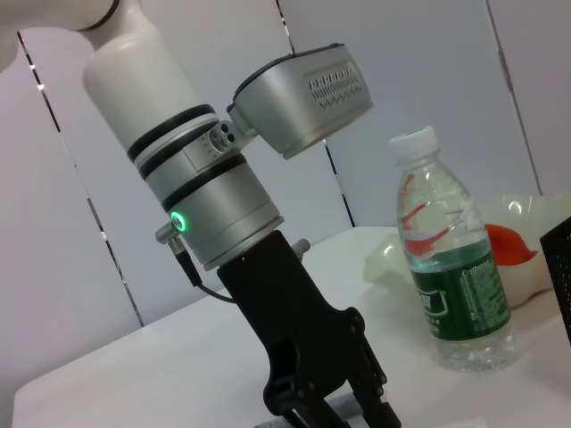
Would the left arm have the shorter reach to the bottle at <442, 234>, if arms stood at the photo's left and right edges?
no
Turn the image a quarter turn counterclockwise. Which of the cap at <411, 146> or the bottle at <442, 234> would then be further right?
the bottle
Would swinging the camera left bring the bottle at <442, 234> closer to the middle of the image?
no
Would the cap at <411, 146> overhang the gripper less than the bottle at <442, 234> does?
yes
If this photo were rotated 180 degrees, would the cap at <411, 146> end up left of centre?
yes
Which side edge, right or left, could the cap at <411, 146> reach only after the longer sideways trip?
left
